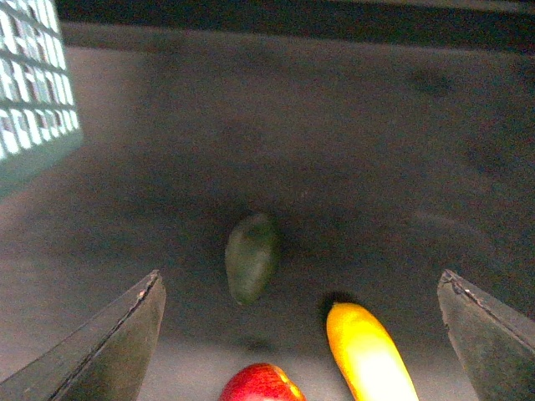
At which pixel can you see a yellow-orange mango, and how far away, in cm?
(368, 351), 27 centimetres
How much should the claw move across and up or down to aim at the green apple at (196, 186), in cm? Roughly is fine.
No green apple in view.
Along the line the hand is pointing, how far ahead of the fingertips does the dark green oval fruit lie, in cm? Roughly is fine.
18 centimetres.
